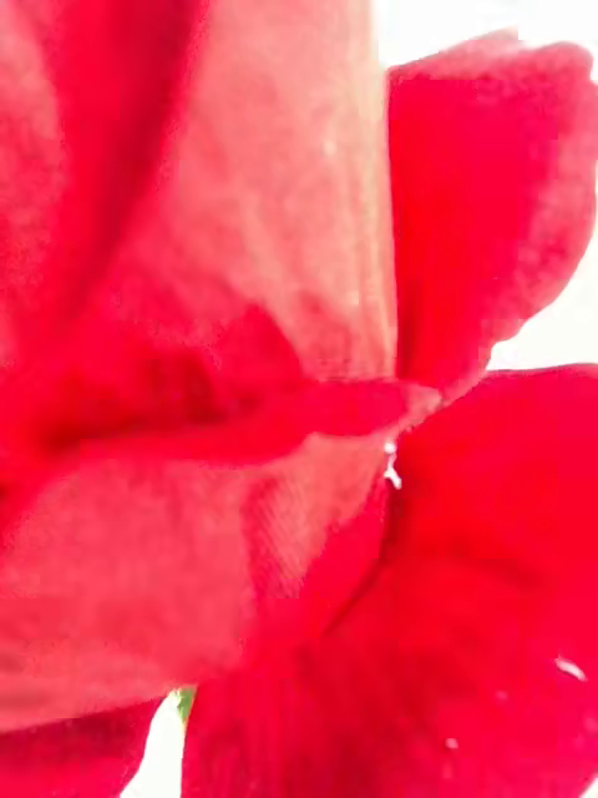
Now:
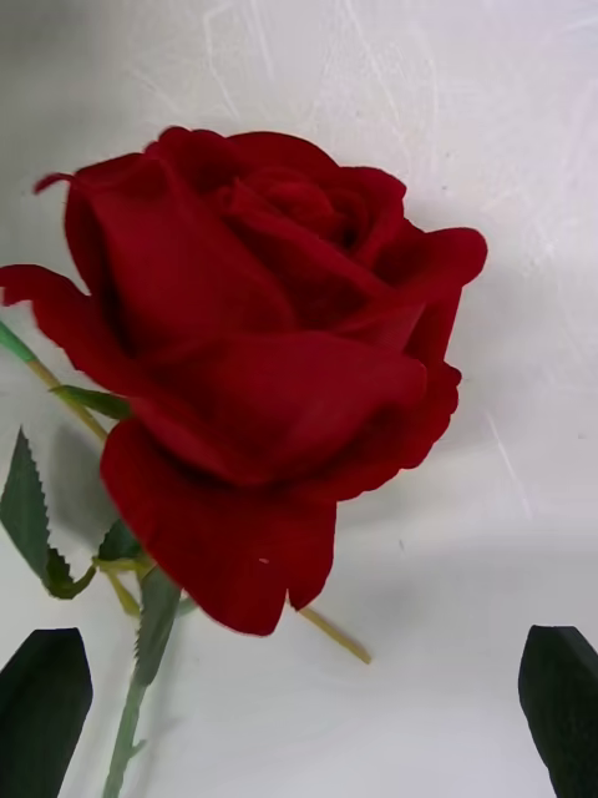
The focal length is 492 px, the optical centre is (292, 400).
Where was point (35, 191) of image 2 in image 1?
out of view
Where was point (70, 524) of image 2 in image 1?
out of view
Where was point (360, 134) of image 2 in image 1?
out of view
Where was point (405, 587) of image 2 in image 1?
out of view
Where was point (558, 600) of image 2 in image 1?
out of view
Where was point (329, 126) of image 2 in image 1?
out of view
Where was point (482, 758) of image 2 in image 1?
out of view
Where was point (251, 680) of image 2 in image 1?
out of view
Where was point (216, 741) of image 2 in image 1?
out of view
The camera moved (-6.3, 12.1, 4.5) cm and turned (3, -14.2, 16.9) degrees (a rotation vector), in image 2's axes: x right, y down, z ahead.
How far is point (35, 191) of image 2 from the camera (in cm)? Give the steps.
Same point in image 1: out of view, so can't triangulate
Depth by eye ≈ 12.2 cm
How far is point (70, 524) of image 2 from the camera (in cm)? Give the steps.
Same point in image 1: out of view, so can't triangulate
Depth by eye ≈ 15.9 cm
